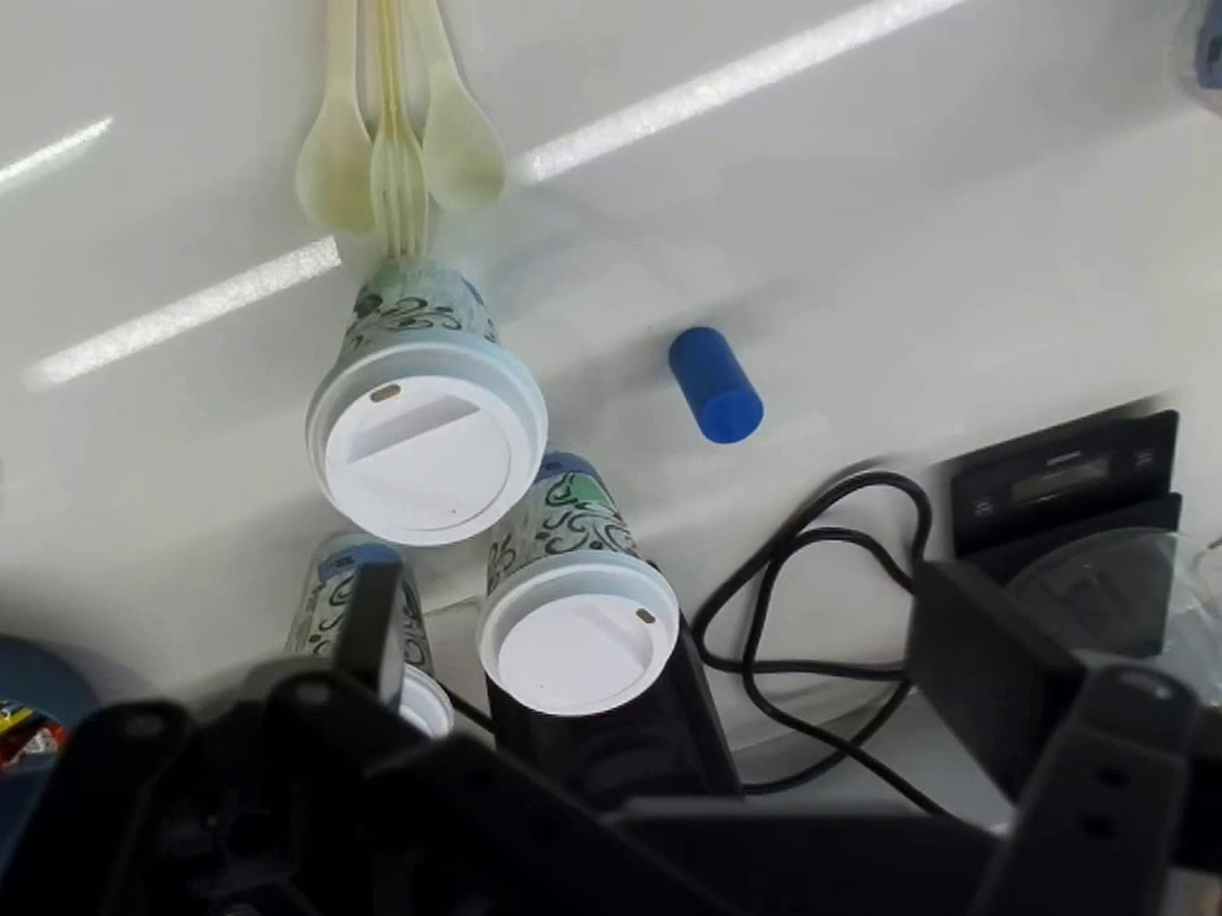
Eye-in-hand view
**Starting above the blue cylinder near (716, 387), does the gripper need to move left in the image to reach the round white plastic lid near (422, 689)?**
Yes

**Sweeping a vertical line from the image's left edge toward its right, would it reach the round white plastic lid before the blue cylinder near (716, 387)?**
Yes

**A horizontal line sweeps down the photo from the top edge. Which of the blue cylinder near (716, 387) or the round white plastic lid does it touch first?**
The blue cylinder

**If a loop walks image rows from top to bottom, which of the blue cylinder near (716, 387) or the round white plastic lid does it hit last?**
The round white plastic lid

